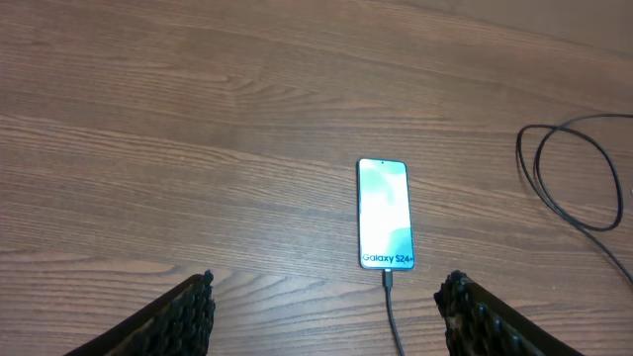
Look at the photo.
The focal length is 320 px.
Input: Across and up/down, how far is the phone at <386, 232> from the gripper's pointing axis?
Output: 9.5 centimetres to the right / 19.0 centimetres down
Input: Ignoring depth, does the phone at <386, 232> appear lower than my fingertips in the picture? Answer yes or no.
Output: no
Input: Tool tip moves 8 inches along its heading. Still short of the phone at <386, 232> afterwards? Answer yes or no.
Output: yes
